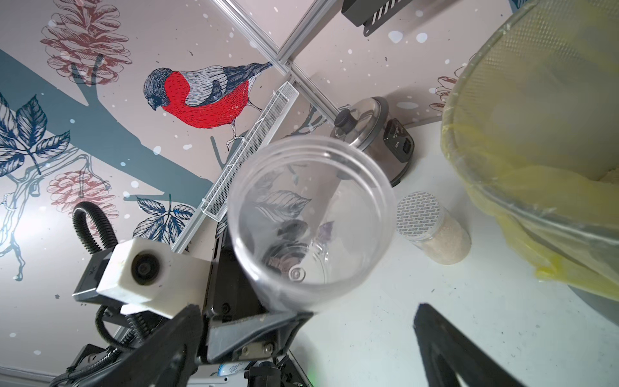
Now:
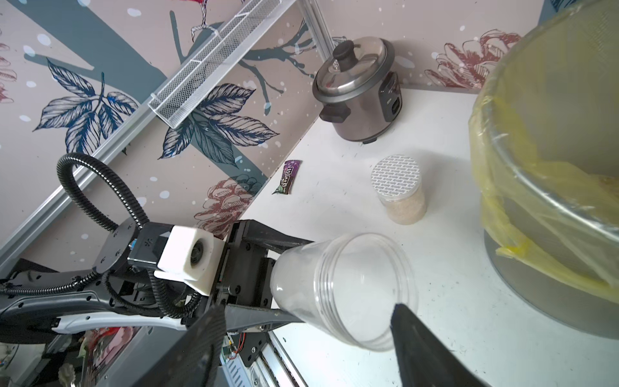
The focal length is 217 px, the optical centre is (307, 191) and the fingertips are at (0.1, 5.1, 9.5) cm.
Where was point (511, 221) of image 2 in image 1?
[533, 239]
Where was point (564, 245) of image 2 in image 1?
[569, 255]
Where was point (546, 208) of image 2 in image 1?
[521, 218]
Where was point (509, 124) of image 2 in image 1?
[474, 145]
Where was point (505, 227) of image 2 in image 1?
[530, 247]
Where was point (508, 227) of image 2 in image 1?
[534, 246]
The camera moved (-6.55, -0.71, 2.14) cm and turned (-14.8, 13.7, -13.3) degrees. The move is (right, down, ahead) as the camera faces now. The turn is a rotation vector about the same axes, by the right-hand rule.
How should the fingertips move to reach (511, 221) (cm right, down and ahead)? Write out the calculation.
Match in image 1: (533, 239)
Lens distortion: small
Corrected for the turn = (533, 239) rotated by (14.8, -13.7, 13.3) degrees = (432, 214)
Shift in x = 432 - 511 = -79 px
Pixels from centre = 432 - 307 = 125 px
Depth = (focal length * move right - pixels from centre * move ahead) / shift = (217 * (-6.55) - 125 * 2.14) / (-79) = (-1421.35 - 267.5) / (-79) = -1688.85 / (-79) = 21.4 cm
Right of the camera: about 20.2 cm
Down from the camera: about 2.8 cm
From the fingertips = (right, down, depth) - fingertips = (20.2, 2.8, 21.4) - (0.1, 5.1, 9.5) = (20.1, -2.3, 11.9) cm
Would the fingertips close on that exact spot? no
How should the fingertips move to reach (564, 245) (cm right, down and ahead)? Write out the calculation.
Match in image 1: (569, 255)
Lens distortion: small
Corrected for the turn = (569, 255) rotated by (14.8, -13.7, 13.3) degrees = (449, 230)
Shift in x = 449 - 564 = -115 px
Pixels from centre = 449 - 307 = 142 px
Depth = (focal length * move right - pixels from centre * move ahead) / shift = (217 * (-6.55) - 142 * 2.14) / (-115) = (-1421.35 - 303.88) / (-115) = -1725.23 / (-115) = 15.0 cm
Right of the camera: about 17.8 cm
Down from the camera: about 3.5 cm
From the fingertips = (right, down, depth) - fingertips = (17.8, 3.5, 15.0) - (0.1, 5.1, 9.5) = (17.7, -1.6, 5.5) cm
Would the fingertips close on that exact spot? no
